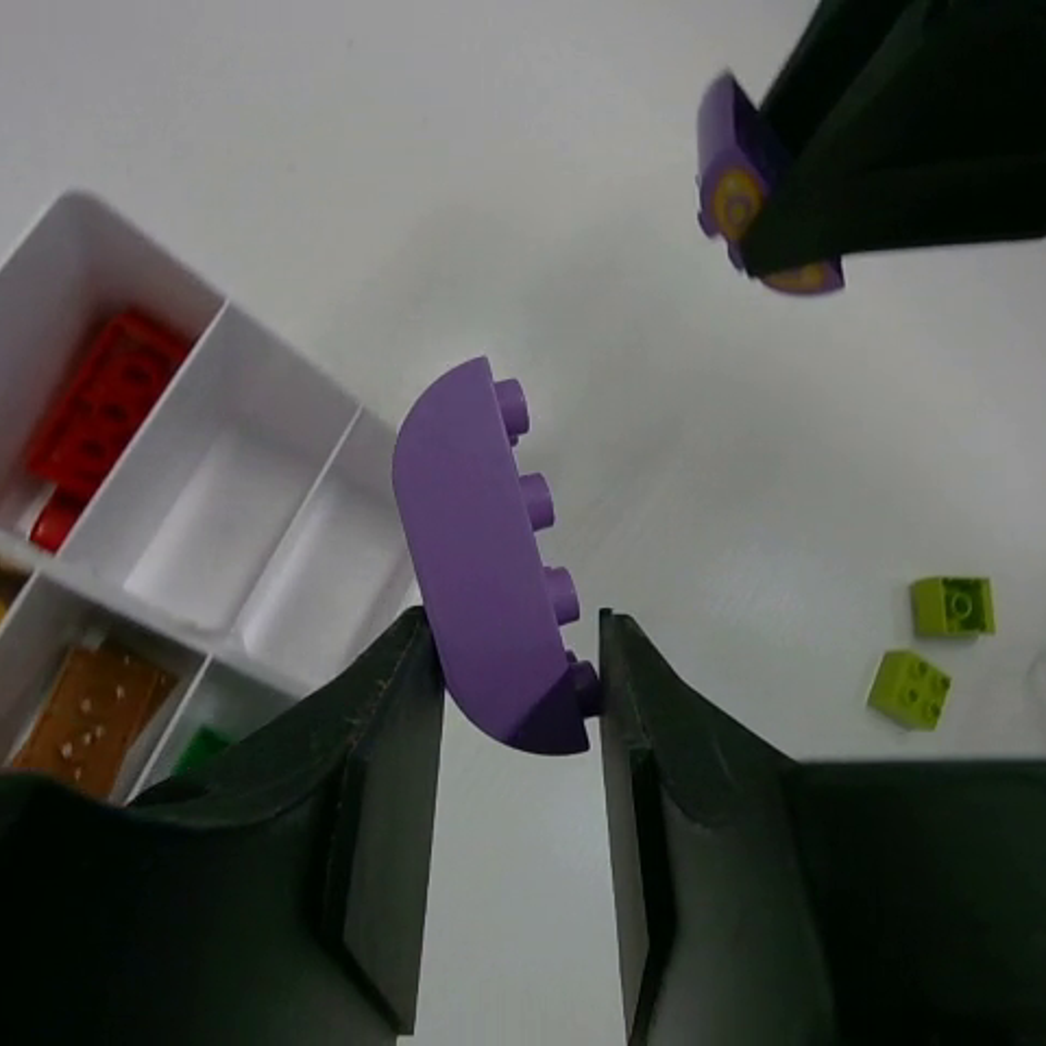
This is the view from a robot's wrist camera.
### Along whichever side is longest, how long is the purple curved lego at pixel 473,513? Give it in centimeters. Just the number.
5.8

### How wide is the purple curved lego at pixel 473,513 where the fingers would close on it? Give it in centimeters. Just the number.
1.8

### Estimate the camera's range to the purple curved lego at pixel 473,513. Give it in centimeters. Just the number.
12.7

